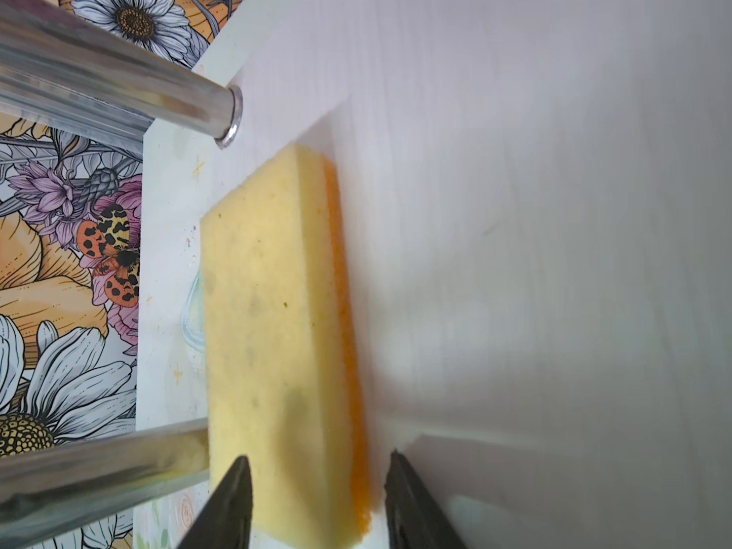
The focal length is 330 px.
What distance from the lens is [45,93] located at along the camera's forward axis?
1.312 ft

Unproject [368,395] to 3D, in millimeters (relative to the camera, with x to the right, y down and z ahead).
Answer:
(0, 35, 103)

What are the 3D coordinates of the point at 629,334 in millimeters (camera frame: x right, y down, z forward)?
(49, 11, 71)

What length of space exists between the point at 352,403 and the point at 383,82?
0.097 meters

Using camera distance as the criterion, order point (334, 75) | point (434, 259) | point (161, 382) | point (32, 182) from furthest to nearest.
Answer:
point (32, 182) > point (161, 382) > point (334, 75) > point (434, 259)

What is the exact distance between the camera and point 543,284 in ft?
0.262

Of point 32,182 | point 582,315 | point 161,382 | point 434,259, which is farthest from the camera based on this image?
point 32,182

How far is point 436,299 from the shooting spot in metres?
0.094

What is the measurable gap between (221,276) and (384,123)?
8.3 centimetres

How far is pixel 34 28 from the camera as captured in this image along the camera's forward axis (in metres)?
0.119

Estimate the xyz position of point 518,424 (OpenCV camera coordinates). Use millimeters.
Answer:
(33, 32, 80)

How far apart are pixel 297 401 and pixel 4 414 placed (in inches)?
20.63

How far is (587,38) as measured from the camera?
79 mm

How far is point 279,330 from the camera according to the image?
10.5 cm

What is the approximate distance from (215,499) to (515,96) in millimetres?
113

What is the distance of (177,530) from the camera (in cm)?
32.2

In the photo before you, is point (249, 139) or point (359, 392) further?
point (249, 139)

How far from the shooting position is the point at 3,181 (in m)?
0.376

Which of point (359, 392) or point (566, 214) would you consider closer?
point (566, 214)

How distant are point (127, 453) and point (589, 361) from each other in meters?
0.150

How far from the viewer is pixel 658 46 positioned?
0.238ft

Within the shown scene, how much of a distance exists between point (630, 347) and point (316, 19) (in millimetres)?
148

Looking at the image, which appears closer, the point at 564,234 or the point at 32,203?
the point at 564,234
